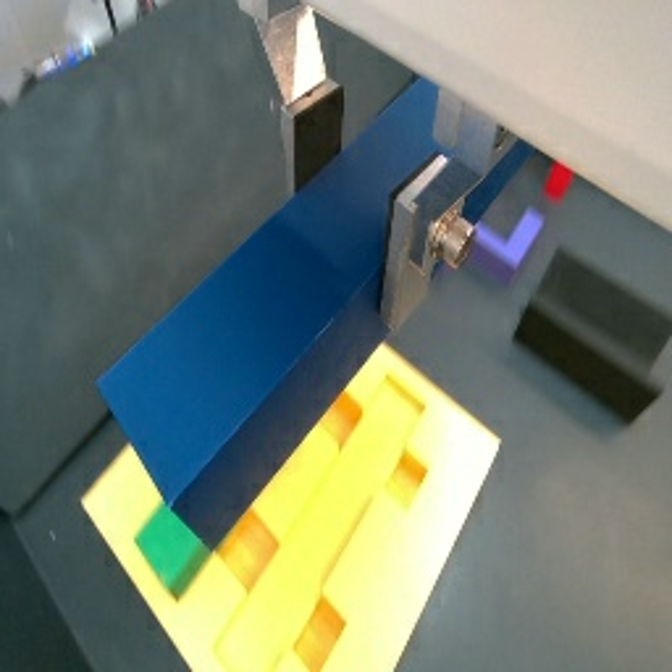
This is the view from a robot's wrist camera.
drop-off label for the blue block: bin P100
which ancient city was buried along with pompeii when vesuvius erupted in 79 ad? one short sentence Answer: herculaneum was buried in the same eruption.
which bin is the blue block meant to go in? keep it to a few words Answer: bin P100
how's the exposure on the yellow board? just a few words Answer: very bright, washed out in places
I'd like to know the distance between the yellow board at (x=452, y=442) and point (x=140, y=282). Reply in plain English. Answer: Approximately 12.4 inches.
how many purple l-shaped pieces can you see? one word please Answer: one
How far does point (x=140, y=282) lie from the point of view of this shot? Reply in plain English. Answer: About 16.1 inches.
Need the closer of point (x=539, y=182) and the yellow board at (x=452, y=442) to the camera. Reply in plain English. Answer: I'd say the yellow board at (x=452, y=442).
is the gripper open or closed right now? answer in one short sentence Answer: it's partly open, with its fingers on either side of the long blue block.
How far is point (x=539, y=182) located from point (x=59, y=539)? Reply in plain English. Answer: That's roughly 23.7 inches.
